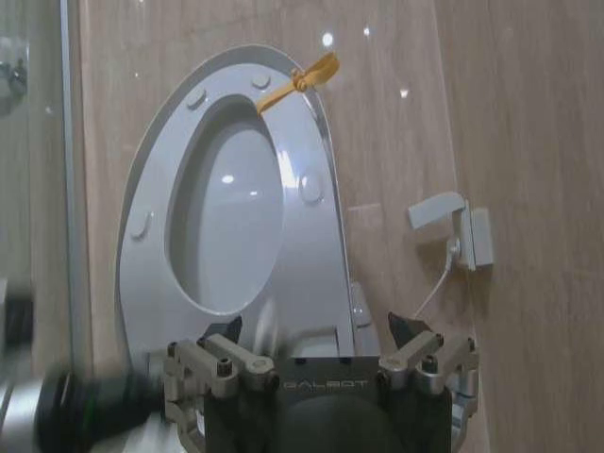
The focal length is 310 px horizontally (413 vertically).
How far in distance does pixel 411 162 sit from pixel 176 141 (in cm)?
53.8

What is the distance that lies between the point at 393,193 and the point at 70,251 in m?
0.90

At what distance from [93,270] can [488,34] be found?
1.03m

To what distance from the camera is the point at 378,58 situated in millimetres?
790

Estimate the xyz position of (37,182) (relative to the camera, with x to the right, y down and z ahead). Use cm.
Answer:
(-72.2, -9.9, 81.3)

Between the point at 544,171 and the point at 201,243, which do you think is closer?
the point at 544,171

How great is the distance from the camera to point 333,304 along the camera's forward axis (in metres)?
0.41

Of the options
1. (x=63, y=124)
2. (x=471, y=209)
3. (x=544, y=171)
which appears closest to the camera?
(x=544, y=171)

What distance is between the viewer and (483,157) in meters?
0.57

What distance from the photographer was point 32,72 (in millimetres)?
908

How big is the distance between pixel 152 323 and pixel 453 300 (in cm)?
61.2

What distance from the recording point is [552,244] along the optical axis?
0.39 m

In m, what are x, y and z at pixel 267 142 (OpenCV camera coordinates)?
(-0.067, -0.122, 0.552)

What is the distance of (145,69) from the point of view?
0.90 m

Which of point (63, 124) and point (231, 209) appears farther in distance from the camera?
point (63, 124)

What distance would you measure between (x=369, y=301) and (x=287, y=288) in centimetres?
39.2

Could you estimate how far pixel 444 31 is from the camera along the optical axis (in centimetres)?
72.4

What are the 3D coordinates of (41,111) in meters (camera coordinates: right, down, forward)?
(-0.749, -0.256, 0.856)

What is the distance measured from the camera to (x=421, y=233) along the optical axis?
742 mm

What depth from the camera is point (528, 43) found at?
0.41m

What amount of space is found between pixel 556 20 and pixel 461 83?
0.30m

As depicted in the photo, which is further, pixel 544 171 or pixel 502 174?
pixel 502 174

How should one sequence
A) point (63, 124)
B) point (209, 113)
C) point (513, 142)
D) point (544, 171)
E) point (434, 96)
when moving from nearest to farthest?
point (544, 171) < point (513, 142) < point (209, 113) < point (434, 96) < point (63, 124)
